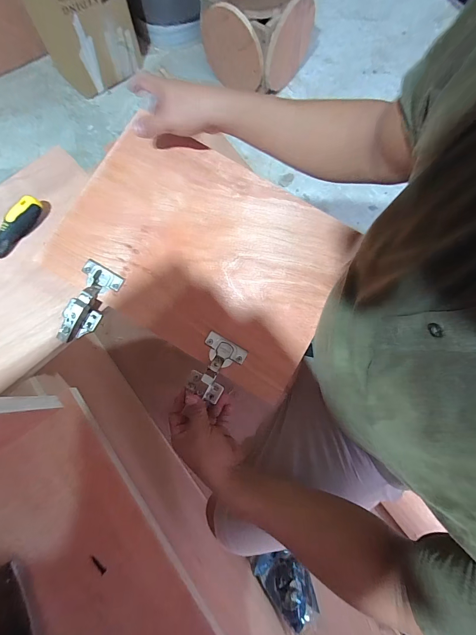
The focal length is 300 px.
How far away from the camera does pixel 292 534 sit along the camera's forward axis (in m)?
0.350

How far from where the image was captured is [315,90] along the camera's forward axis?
127.4 cm

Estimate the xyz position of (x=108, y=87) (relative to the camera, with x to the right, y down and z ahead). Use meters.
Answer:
(-0.536, -0.947, 1.249)

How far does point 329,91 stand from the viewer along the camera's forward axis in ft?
4.163

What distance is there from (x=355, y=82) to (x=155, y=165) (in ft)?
4.084

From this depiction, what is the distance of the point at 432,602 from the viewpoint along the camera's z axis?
0.850 feet

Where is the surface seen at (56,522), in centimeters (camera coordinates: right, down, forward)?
(-23.2, 26.2, 38.8)

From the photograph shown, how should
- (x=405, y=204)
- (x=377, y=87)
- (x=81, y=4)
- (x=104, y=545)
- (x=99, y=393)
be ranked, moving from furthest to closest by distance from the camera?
(x=377, y=87) → (x=81, y=4) → (x=99, y=393) → (x=104, y=545) → (x=405, y=204)

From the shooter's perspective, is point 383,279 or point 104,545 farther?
point 104,545

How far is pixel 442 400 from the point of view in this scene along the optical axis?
0.738ft

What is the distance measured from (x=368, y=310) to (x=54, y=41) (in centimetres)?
145.4

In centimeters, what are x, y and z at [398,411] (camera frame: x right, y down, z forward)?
(14.2, 8.3, 26.8)

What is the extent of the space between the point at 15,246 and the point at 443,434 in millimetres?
594

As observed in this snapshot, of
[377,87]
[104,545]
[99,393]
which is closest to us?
[104,545]

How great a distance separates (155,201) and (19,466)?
0.409 metres

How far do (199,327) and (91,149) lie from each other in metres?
1.111

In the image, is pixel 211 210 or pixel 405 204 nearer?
pixel 405 204

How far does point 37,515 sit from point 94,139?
1259 millimetres

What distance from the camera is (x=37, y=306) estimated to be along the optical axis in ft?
1.512

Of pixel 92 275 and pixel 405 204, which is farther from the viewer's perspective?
pixel 92 275

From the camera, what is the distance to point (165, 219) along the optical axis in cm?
45.5

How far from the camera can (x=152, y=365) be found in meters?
0.916

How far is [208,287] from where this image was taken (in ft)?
1.453
